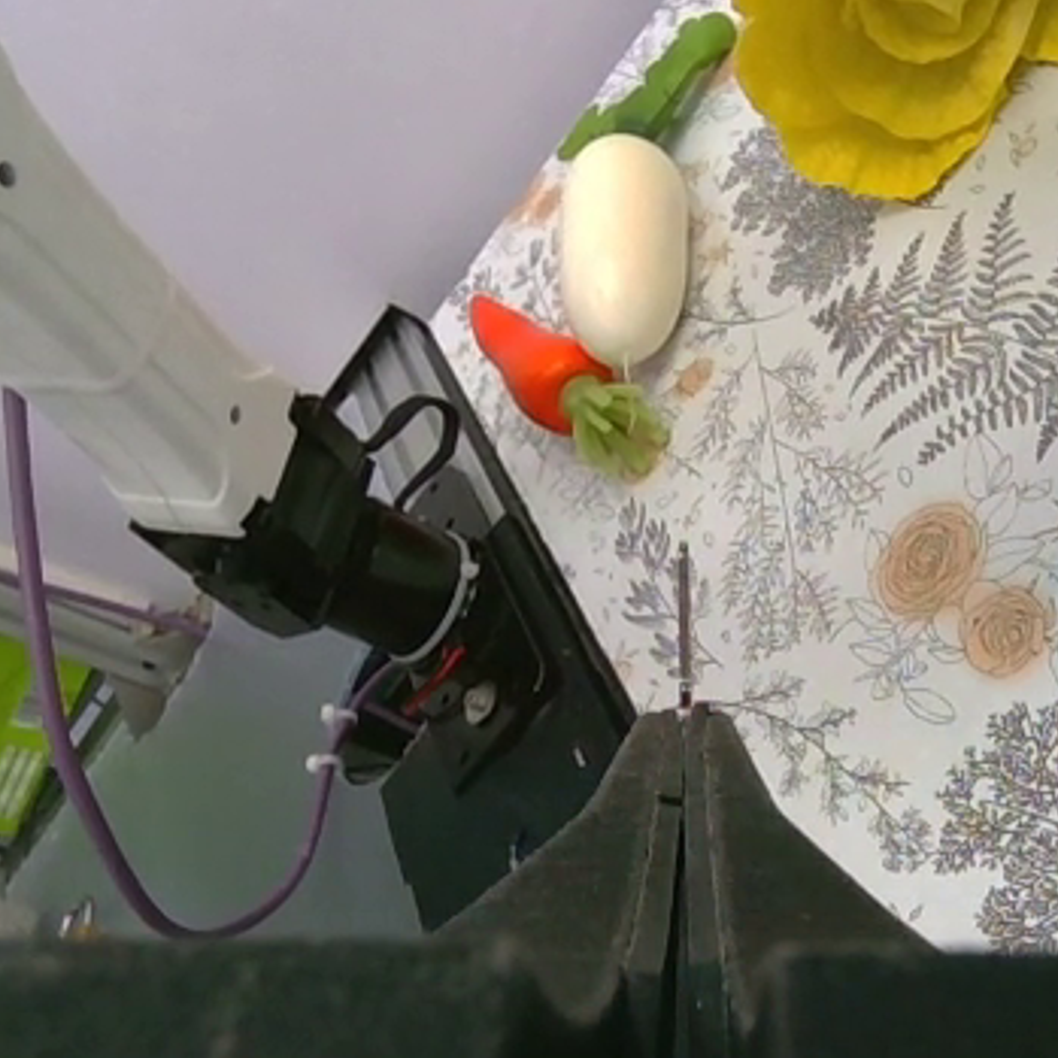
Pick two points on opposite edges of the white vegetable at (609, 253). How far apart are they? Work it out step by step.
True size ≈ 5.5 cm
Opposite edges: (562, 253), (686, 253)
Size in the image = 686 − 562 = 124 px
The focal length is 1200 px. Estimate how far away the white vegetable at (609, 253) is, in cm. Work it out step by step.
Distance from the camera = focal length × true size ÷ size in the image = 1200 × 5.5 ÷ 124 = 53.2 cm
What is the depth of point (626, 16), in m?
0.74
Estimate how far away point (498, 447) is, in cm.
60.7
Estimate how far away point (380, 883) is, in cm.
51.9
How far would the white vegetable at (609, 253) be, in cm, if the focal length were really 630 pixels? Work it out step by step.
Distance from the camera = focal length × true size ÷ size in the image = 630 × 5.5 ÷ 124 = 27.9 cm
